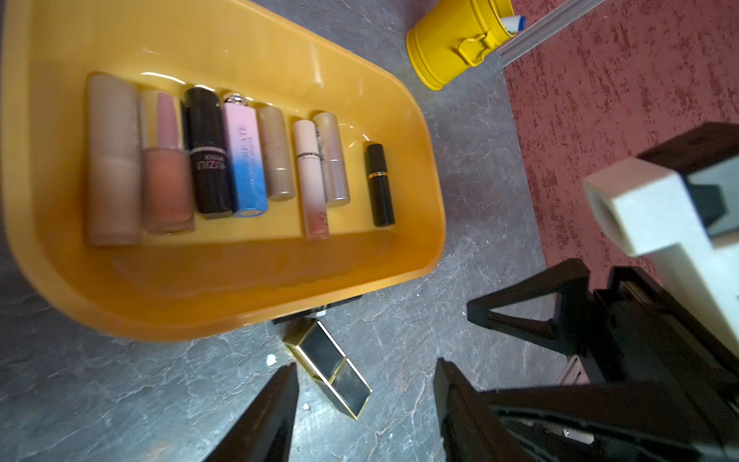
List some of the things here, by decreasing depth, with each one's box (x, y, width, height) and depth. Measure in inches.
yellow metal bucket: [406, 0, 109, 90], 13.0 in
black lipstick tube: [366, 144, 29, 83], 10.3 in
pink lip gloss tube: [293, 120, 36, 120], 8.2 in
beige lipstick tube: [257, 106, 39, 95], 7.5 in
black lipstick tube: [184, 87, 50, 132], 6.3 in
peach cosmetic bottle: [139, 90, 55, 145], 5.6 in
peach cosmetic bottle: [86, 74, 55, 173], 5.0 in

